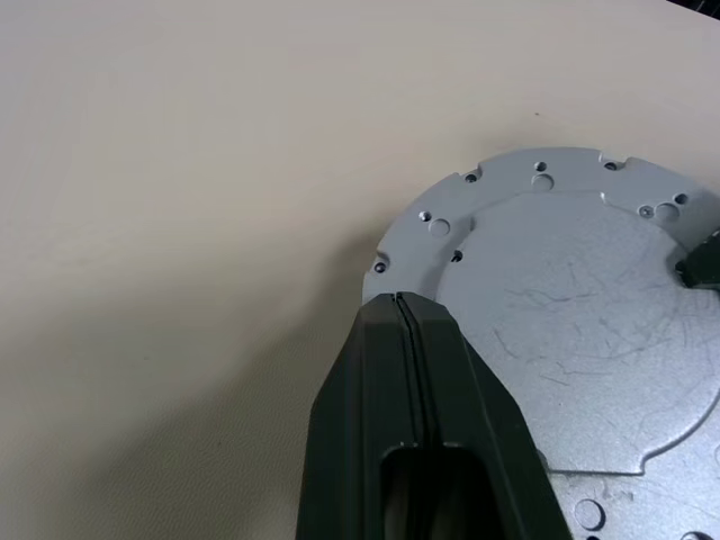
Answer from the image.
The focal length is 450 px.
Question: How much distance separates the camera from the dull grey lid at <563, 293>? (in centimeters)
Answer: It's 9.7 cm away.

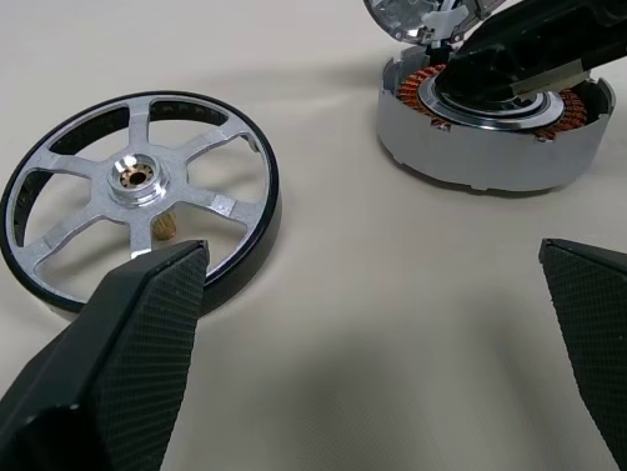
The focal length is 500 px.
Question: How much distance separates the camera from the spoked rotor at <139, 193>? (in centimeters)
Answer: It's 14.5 cm away.

